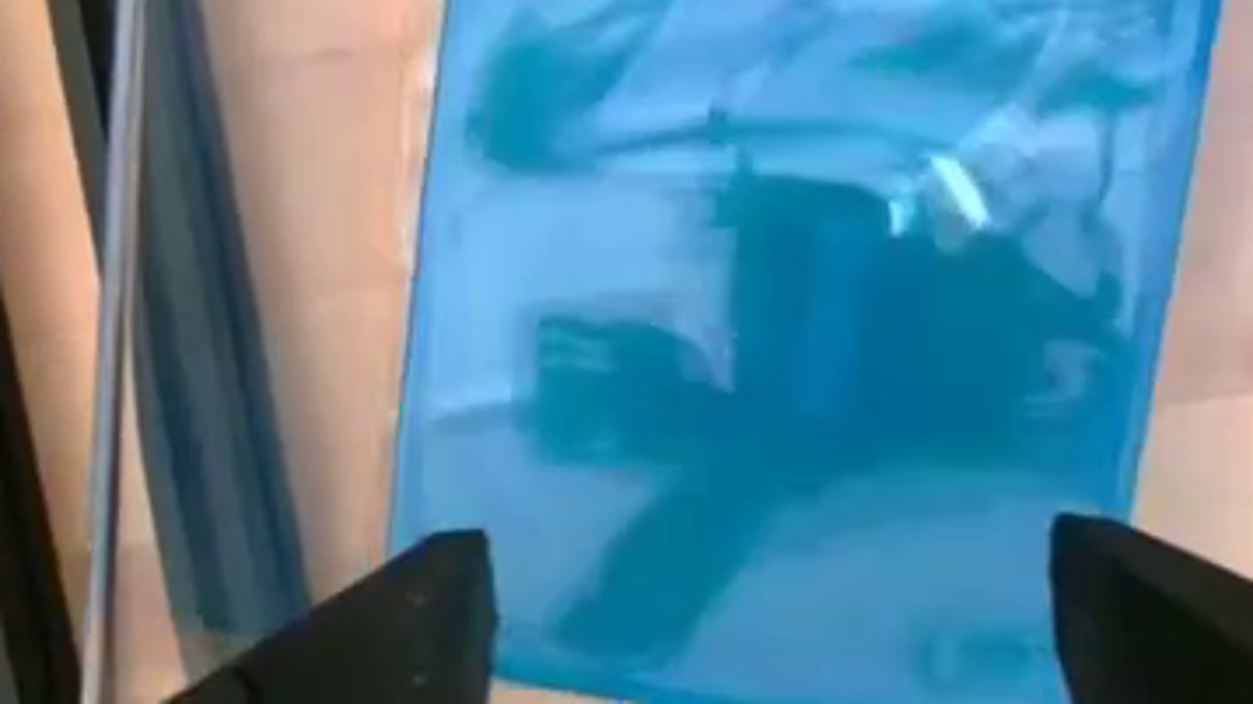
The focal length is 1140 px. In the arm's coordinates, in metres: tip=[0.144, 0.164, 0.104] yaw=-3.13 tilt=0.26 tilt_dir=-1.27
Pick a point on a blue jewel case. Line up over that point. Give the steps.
Blue jewel case: pixel (810, 253)
Going straight down, the gripper lands at: (760, 408)
Gap right in the image ~ 0.008 m
Gap up in the image ~ 0.027 m
Image right, in the arm's axes = (cos(yaw), sin(yaw)) = (cos(-3.13), sin(-3.13)) = (-1.000, -0.012)
Image up, in the arm's axes = (-sin(yaw), cos(yaw)) = (0.012, -1.000)
Move = gap right * image right + gap up * image up = 0.008 * (-1.000, -0.012) + 0.027 * (0.012, -1.000) = (-0.008, -0.027) m
New position = tip + move = (0.144, 0.164) + (-0.008, -0.027) = (0.136, 0.137) m
Distance to move = sqrt((-0.008)**2 + (-0.027)**2) = 0.028 m
Lined up before moving (within 0.02 m)? 0.028 >= 0.02, so no
